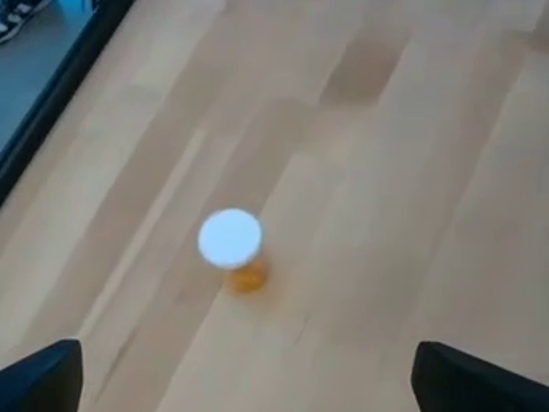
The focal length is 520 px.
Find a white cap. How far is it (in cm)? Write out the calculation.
Location: (232, 229)
Edge pixels: (198, 239), (260, 239)
Size in the image = 260 - 198 = 62 px
Actual size ≈ 4.4 cm
Distance from the camera = focal length · actual size / size in the image = 520 · 4.4 / 62 = 36.9 cm
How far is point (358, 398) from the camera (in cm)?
37.0
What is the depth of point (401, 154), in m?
0.427
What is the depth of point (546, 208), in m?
0.384
